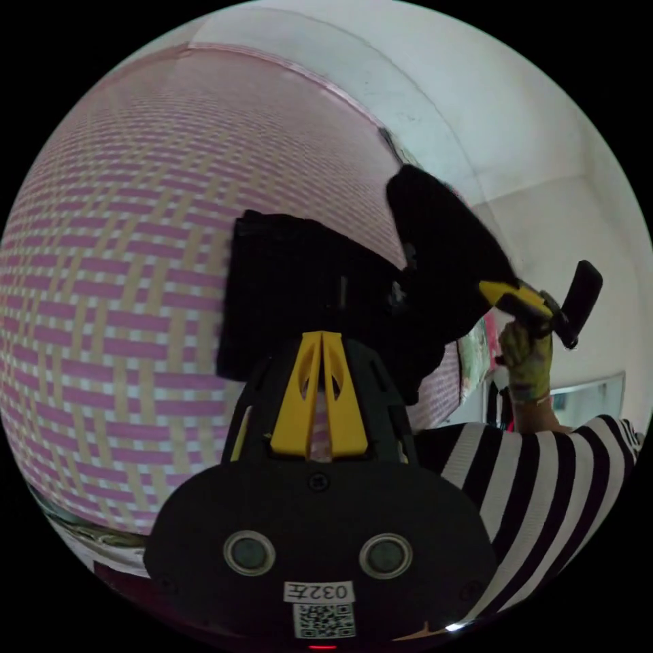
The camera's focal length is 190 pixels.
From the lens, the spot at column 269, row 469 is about 47 mm away.
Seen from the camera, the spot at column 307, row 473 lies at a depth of 47 mm.
